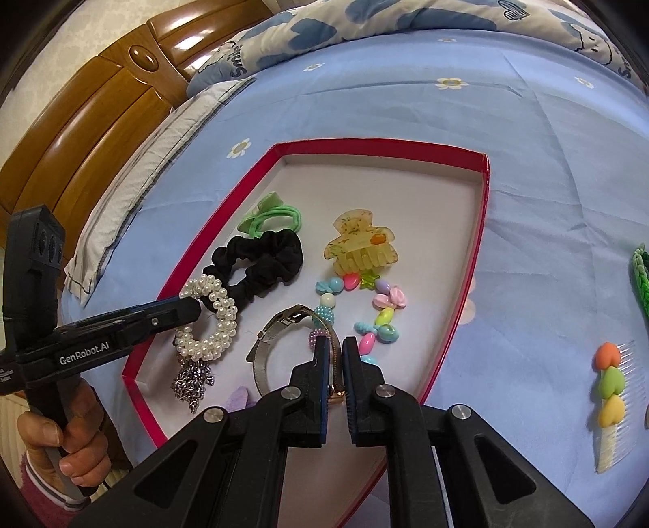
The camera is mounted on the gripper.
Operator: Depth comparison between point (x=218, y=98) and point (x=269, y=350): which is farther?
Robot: point (x=218, y=98)
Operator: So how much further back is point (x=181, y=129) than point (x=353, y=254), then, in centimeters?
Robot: ~32.0 centimetres
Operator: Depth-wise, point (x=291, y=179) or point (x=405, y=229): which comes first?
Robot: point (x=405, y=229)
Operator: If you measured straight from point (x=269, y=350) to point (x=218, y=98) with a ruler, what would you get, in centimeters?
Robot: ~70.1 centimetres
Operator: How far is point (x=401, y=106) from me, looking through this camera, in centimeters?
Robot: ~23.2 centimetres
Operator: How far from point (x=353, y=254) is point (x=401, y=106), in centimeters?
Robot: ~21.9 centimetres
